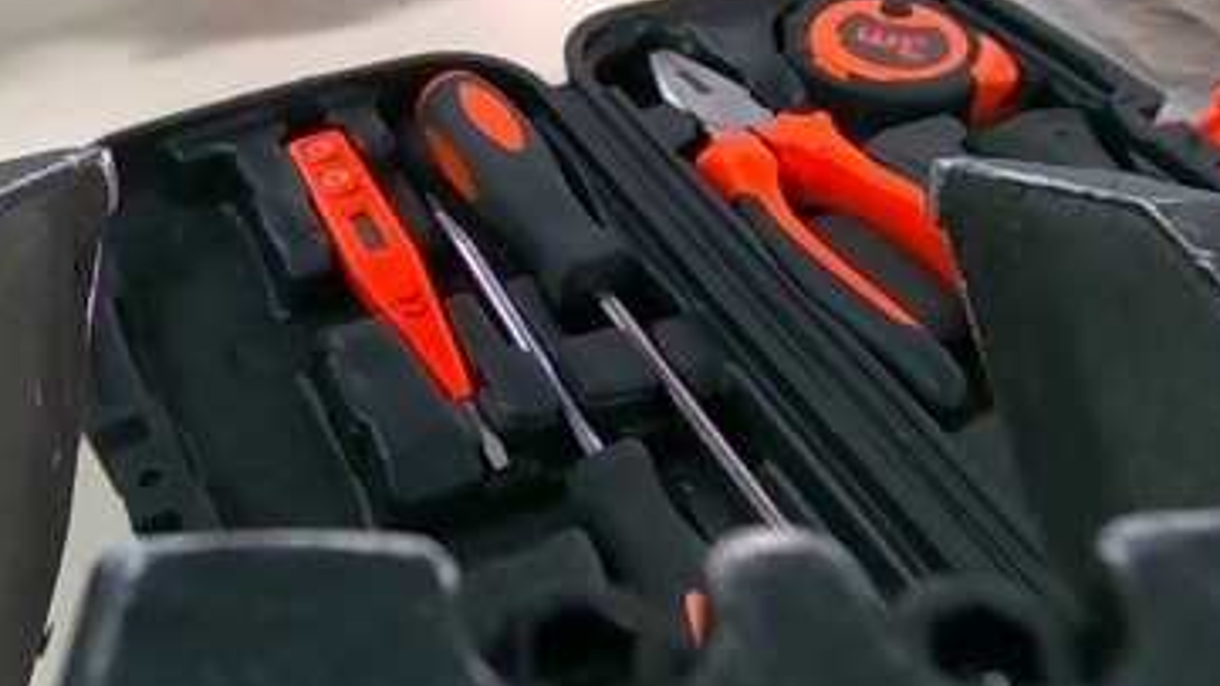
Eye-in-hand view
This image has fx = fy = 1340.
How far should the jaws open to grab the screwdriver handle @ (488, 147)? It's about 1.0 in across.
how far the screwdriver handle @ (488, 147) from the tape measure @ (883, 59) Just about 4.8 in.
